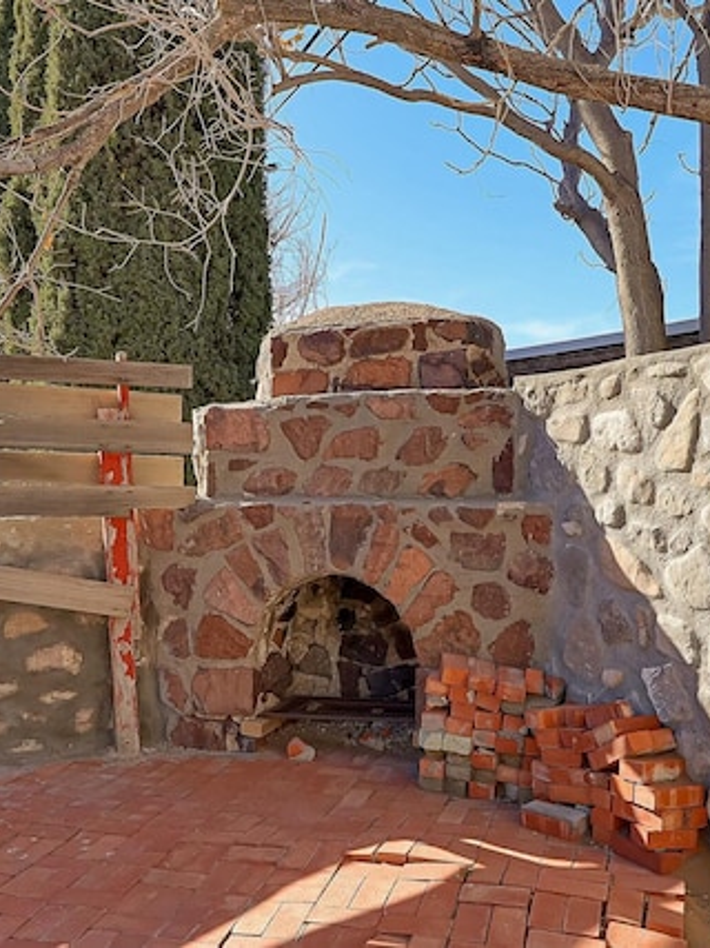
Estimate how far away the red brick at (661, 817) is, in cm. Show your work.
Endpoints: (616, 814), (707, 817)
Real size ≈ 29.7 cm
Size in the image = sqrt((707 - 616)^2 + (817 - 814)^2) = 91 px
Focal length ≈ 840 px
Depth = focal length * real size / size in the image = 840 * 29.7 / 91 = 274.2 cm
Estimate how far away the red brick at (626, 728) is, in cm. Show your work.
Endpoints: (591, 737), (657, 718)
Real size ≈ 24.2 cm
Size in the image = sqrt((657 - 591)^2 + (737 - 718)^2) = 69 px
Depth = focal length * real size / size in the image = 840 * 24.2 / 69 = 294.6 cm
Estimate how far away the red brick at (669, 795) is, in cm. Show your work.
Endpoints: (626, 800), (705, 794)
Real size ≈ 26.1 cm
Size in the image = sqrt((705 - 626)^2 + (800 - 794)^2) = 79 px
Depth = focal length * real size / size in the image = 840 * 26.1 / 79 = 277.5 cm
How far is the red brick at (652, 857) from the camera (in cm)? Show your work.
Endpoints: (608, 845), (683, 866)
Real size ≈ 25.5 cm
Size in the image = sqrt((683 - 608)^2 + (866 - 845)^2) = 78 px
Depth = focal length * real size / size in the image = 840 * 25.5 / 78 = 274.6 cm
